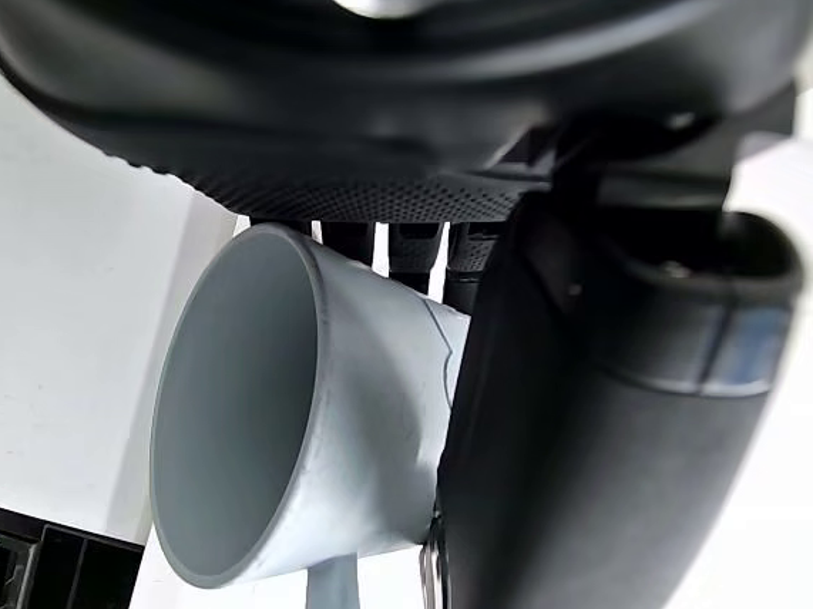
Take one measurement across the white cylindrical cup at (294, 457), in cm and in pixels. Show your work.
Real size ≈ 6.3 cm
Opposite edges: (272, 574), (333, 252)
Size in pixels = √((333 - 272)² + (574 - 252)²) = 328 px
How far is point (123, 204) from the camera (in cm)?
37.3
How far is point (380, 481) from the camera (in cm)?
8.2
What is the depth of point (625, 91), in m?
0.042
